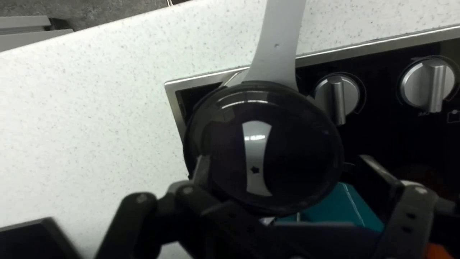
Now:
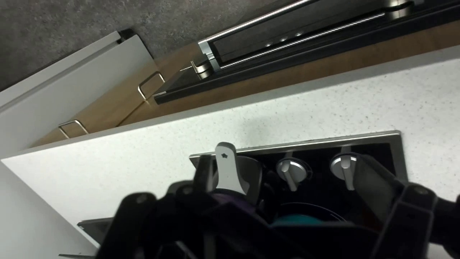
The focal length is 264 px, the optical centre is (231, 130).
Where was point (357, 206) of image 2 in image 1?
[414, 162]
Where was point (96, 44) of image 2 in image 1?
[15, 20]
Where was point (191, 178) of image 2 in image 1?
[156, 132]
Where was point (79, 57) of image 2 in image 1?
out of view
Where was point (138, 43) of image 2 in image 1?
hidden
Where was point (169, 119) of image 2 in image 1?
[145, 9]
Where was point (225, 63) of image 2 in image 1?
hidden
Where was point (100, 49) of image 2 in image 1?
[18, 28]
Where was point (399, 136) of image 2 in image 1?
out of view
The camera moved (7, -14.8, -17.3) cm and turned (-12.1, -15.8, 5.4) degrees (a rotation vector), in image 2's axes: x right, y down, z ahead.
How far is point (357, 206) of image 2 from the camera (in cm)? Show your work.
Same point in image 1: (414, 162)
Lens distortion: small
Without the rotation = (414, 162) rotated by (12.1, 15.8, -5.4) degrees = (553, 80)
Parallax in x = 553 - 357 = 196 px
Pixels from centre = 553 - 231 = 322 px
Depth = (focal length · move right - pixels from centre · move ahead) / parallax = (264 · 7 - 322 · (-17.3)) / 196 = (1848 - (-5570.6)) / 196 = 7418.6 / 196 = 37.9 cm
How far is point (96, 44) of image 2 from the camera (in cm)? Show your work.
Same point in image 1: (15, 20)
Lens distortion: small
Without the rotation = (15, 20) rotated by (12.1, 15.8, -5.4) degrees = (92, -9)
Parallax in y = -9 - 44 = -53 px
Pixels from centre = -9 - 130 = -139 px
Depth = (focal length · move down - pixels from centre · move ahead) / parallax = (264 · (-14.8) - (-139) · (-17.3)) / (-53) = (-3907.2 - 2404.7) / (-53) = -6311.9 / (-53) = 119.1 cm
